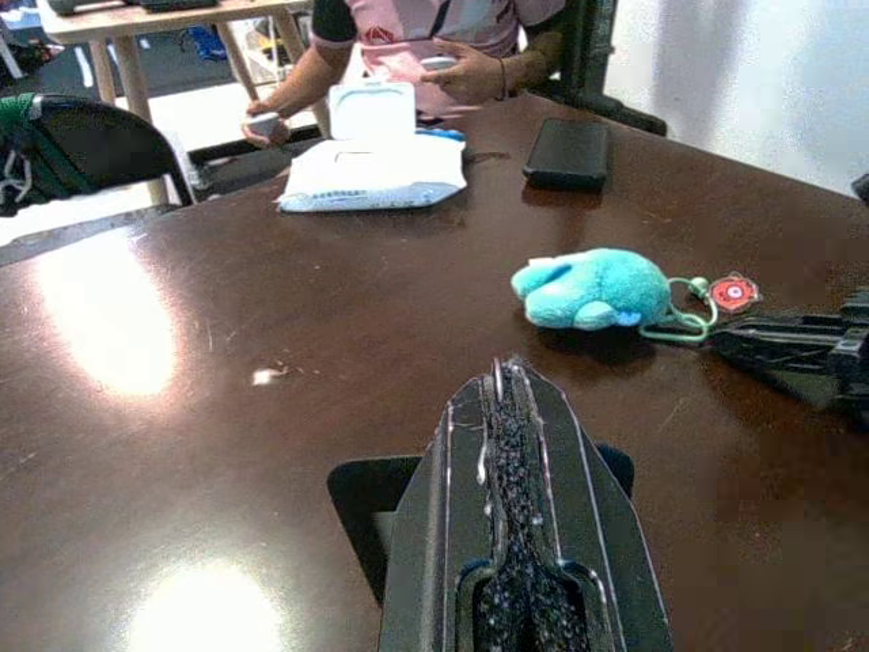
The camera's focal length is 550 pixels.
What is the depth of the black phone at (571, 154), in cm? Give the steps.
Actual size ≈ 7.1 cm
Edges: (531, 152), (605, 156)
Size in pixels = √((605 - 531)² + (156 - 152)²) = 74 px
Depth = focal length · actual size / size in pixels = 550 · 7.1 / 74 = 52.8 cm
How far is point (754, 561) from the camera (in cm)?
23.7
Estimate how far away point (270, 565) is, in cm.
24.2
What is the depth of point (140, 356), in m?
0.353
